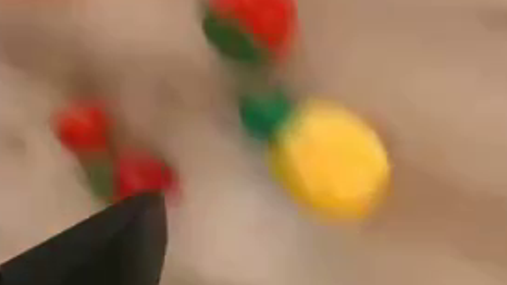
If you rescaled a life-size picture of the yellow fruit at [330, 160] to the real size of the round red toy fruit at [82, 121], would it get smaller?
yes
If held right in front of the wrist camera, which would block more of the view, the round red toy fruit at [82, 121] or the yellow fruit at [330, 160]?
the yellow fruit
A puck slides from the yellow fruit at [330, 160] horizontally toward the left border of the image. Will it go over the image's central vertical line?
yes
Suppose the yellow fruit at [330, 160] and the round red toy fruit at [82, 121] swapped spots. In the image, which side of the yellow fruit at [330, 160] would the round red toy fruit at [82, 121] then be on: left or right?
right
